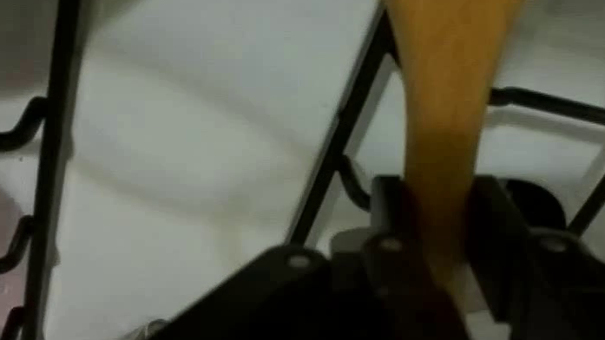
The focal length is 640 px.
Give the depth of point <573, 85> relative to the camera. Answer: 0.280 m
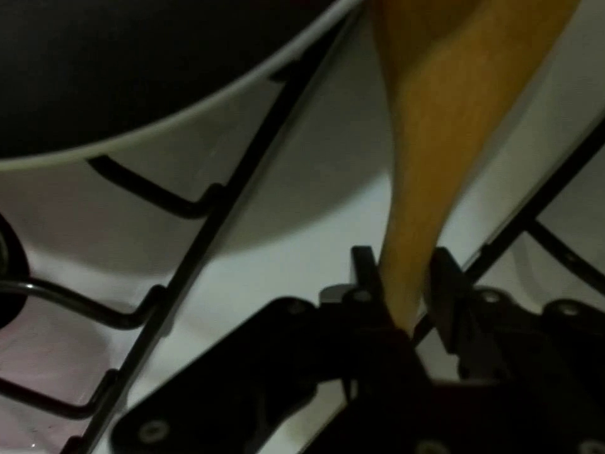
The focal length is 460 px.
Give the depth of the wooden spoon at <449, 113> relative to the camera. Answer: 0.141 m
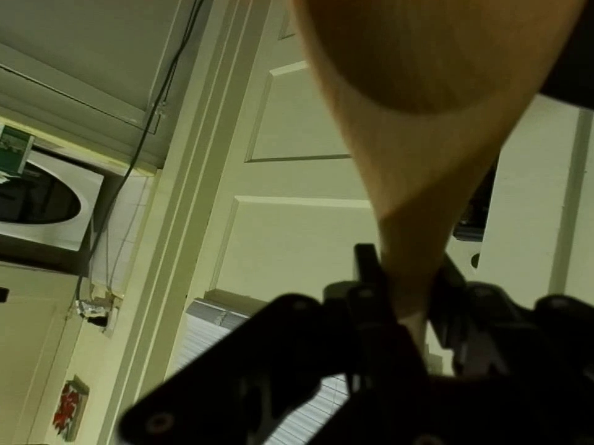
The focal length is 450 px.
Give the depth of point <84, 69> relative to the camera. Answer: 1.176 m
